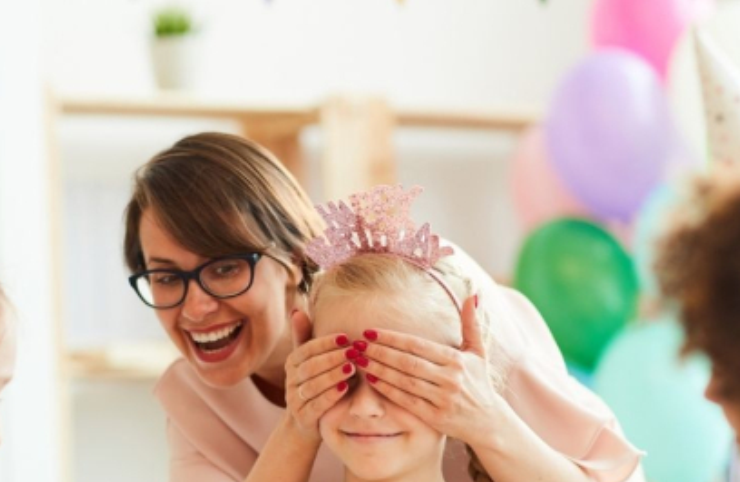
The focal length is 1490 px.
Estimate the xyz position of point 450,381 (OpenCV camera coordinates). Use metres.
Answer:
(0.08, 0.14, 1.48)

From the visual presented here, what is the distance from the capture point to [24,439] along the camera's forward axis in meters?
3.77

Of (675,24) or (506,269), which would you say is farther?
(506,269)

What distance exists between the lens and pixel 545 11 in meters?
5.20

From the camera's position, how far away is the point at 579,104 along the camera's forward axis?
3.80 meters

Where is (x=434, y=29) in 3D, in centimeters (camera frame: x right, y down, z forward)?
(22, -71, 504)

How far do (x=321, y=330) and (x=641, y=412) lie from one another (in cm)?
207

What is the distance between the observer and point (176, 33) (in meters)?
4.29

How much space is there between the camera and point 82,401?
14.4ft

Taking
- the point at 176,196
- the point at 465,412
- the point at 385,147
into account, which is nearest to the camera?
the point at 465,412

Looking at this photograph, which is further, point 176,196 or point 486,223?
point 486,223

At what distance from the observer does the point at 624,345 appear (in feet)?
11.6

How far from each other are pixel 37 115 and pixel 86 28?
75cm

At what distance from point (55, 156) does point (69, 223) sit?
515mm

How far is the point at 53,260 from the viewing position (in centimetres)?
393

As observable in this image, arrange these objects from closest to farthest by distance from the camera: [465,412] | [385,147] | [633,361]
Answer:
[465,412] < [633,361] < [385,147]

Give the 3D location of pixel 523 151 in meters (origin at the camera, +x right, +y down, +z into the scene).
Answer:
(0.44, -0.26, 4.33)

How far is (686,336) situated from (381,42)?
405 centimetres

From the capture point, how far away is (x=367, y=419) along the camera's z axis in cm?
147

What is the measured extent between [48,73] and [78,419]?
3.44 ft

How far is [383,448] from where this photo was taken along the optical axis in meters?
1.47

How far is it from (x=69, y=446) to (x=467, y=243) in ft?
4.92

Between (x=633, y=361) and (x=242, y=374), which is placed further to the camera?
(x=633, y=361)
